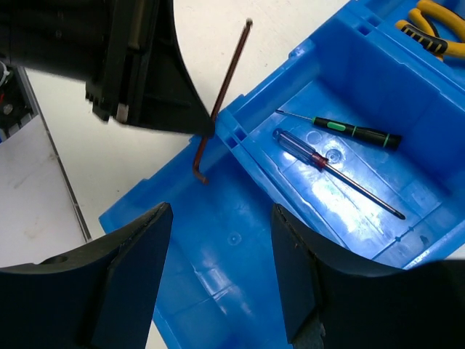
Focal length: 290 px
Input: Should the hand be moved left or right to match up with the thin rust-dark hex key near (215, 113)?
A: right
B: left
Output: B
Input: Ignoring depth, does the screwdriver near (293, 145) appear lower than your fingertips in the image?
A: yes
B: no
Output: B
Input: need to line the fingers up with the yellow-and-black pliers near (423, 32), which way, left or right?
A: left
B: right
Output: B
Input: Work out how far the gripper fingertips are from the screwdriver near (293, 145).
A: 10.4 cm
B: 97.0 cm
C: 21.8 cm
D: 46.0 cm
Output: C
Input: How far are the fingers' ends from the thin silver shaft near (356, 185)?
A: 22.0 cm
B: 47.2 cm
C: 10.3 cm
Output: A
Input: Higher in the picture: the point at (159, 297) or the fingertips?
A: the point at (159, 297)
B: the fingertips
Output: B
